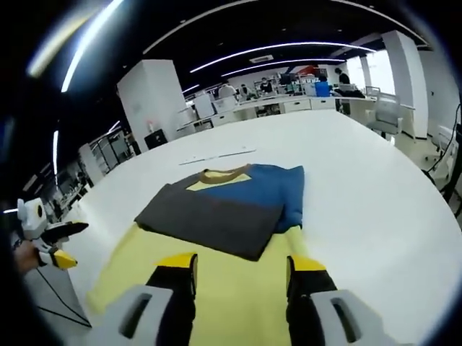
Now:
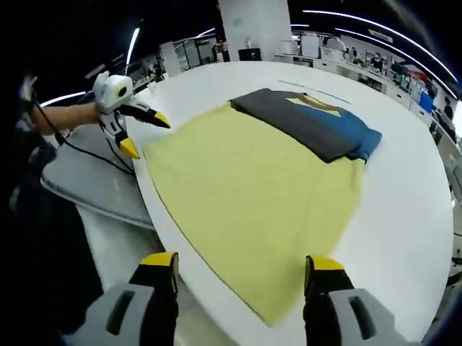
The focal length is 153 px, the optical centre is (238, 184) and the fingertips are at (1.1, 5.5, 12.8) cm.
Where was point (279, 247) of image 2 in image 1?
out of view
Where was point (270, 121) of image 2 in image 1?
[176, 234]
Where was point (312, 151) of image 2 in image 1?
[233, 253]
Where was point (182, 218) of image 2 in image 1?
out of view
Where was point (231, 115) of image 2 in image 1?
[142, 237]
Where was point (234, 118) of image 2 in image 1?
[145, 240]
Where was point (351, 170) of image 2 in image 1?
[288, 246]
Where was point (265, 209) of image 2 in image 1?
out of view
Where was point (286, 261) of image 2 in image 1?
out of view
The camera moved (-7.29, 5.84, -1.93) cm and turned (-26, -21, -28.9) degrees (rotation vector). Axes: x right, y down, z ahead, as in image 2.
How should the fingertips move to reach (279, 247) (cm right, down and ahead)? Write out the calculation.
Match in image 1: out of view, so can't triangulate
Depth by eye ≈ 13.4 cm
Right of the camera ≈ 3.9 cm
Down from the camera ≈ 6.0 cm
Offset = (right, down, depth) − fingertips = (3.9, 6.0, 13.4) − (1.1, 5.5, 12.8) = (2.8, 0.5, 0.6) cm
Is that point where the fingertips would close? maybe
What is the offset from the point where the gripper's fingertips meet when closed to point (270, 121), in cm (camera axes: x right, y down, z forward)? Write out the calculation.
Match in image 1: (176, 234)
Lens distortion: too large to triangulate
Depth by eye ≈ 26.6 cm
Right of the camera ≈ 5.9 cm
Down from the camera ≈ -11.9 cm
Offset = (right, down, depth) − fingertips = (5.9, -11.9, 26.6) − (1.1, 5.5, 12.8) = (4.8, -17.4, 13.8) cm
Is that point where the fingertips would close? no
